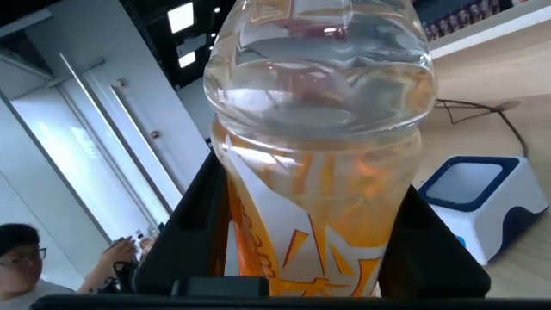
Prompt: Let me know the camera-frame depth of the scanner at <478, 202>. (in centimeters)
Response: 29.7 cm.

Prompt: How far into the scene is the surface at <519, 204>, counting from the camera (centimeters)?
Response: 30.6 cm.

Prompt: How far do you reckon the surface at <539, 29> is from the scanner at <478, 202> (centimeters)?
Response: 42.8 cm.

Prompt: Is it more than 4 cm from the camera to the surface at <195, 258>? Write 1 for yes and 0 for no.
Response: 1

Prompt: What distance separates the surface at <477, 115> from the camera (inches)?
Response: 24.5 in.

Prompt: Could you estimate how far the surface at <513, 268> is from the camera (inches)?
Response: 11.0 in.

